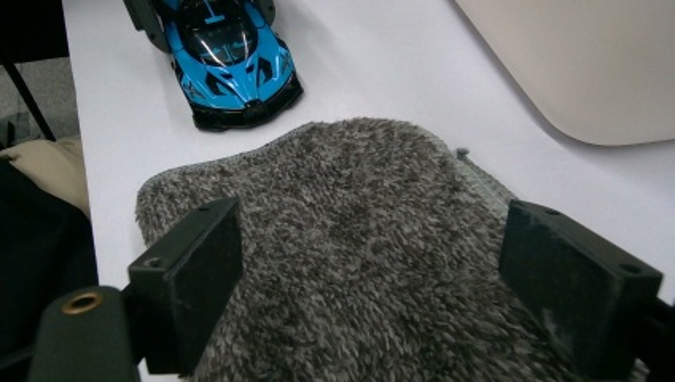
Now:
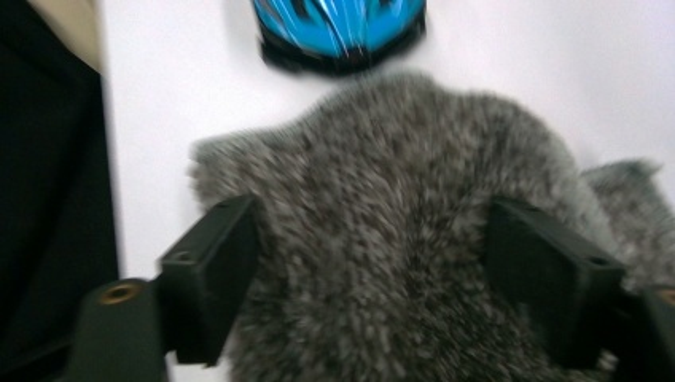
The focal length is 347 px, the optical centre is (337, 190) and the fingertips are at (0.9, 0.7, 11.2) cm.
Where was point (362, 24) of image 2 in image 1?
[255, 88]
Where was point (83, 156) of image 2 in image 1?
[63, 270]
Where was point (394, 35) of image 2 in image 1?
[276, 90]
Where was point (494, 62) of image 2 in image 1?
[358, 103]
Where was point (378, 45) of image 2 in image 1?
[267, 96]
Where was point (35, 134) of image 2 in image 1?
[21, 260]
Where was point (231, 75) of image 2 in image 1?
[178, 143]
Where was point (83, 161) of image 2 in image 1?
[63, 274]
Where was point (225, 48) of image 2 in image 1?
[172, 127]
